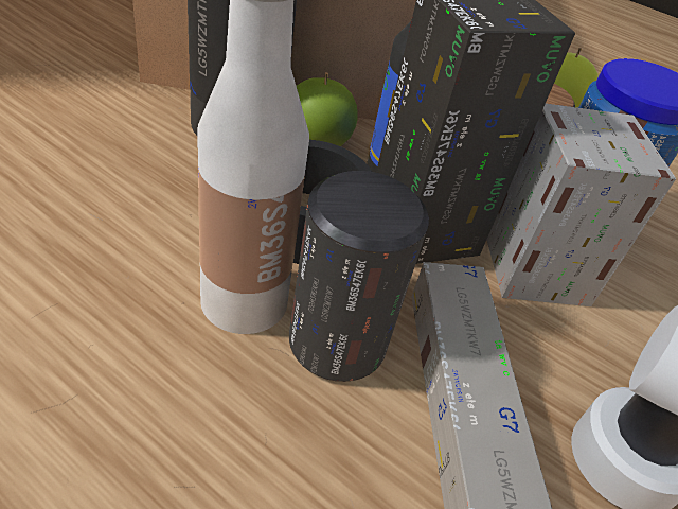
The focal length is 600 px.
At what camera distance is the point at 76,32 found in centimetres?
65.8

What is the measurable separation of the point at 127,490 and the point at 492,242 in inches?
12.74

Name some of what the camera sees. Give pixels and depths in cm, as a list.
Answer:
- box [468, 111]: 37.8 cm
- can [354, 271]: 31.1 cm

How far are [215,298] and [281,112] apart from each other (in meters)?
0.138

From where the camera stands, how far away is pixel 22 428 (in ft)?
1.085

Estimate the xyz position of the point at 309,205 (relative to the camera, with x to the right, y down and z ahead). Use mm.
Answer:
(-15, -26, 318)

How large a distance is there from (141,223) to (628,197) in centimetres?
34.7

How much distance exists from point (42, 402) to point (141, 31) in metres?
0.371

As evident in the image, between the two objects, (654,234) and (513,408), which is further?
(654,234)

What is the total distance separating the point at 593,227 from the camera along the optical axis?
0.409 metres

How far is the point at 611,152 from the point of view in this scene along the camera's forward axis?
0.392 m

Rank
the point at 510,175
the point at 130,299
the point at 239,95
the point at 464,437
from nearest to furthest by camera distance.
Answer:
the point at 239,95
the point at 464,437
the point at 130,299
the point at 510,175

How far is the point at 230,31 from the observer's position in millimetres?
280

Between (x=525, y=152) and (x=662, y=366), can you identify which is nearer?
(x=662, y=366)

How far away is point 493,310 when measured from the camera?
39.6 centimetres

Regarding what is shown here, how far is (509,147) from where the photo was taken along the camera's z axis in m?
0.412

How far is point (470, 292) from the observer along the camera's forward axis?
40.5cm

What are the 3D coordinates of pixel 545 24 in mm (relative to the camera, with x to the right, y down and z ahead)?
(124, -138, 361)
